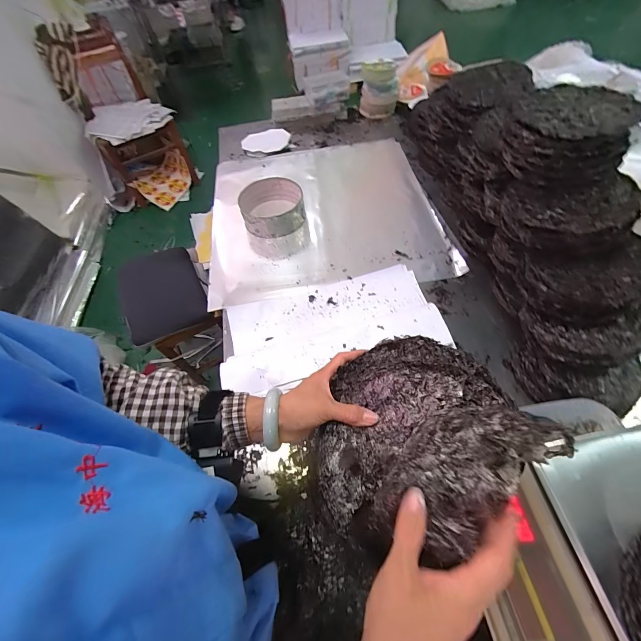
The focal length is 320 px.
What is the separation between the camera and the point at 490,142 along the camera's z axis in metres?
0.716

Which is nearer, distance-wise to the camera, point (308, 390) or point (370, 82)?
point (308, 390)

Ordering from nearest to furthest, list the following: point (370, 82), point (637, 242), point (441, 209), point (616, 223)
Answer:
1. point (616, 223)
2. point (637, 242)
3. point (441, 209)
4. point (370, 82)

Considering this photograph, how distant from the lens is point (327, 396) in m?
0.376

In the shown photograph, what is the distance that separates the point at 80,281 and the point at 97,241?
0.972 ft

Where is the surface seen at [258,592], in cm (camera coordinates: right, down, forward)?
(-6.9, 30.4, 35.6)

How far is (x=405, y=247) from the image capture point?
0.946 meters

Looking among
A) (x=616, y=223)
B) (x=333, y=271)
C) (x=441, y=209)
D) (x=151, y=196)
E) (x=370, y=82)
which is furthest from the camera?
(x=151, y=196)

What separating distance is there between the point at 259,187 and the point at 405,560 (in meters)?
1.065

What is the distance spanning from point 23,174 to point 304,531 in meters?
2.423

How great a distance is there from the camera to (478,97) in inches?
31.01

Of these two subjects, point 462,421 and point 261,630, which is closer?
point 462,421

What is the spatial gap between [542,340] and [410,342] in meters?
0.418

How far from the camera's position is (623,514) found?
0.399 meters

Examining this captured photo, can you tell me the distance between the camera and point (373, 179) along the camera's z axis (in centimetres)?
115.2

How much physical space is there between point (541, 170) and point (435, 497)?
622mm

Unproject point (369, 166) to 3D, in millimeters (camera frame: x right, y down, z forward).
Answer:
(184, -578, 1192)

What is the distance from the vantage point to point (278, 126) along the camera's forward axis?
1364 mm

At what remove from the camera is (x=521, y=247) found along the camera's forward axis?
0.636 metres

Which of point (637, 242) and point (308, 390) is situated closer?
point (308, 390)

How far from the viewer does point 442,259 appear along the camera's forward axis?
0.917 meters

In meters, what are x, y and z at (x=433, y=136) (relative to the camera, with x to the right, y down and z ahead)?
(0.373, -0.607, 1.043)

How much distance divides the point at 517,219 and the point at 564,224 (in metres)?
0.074
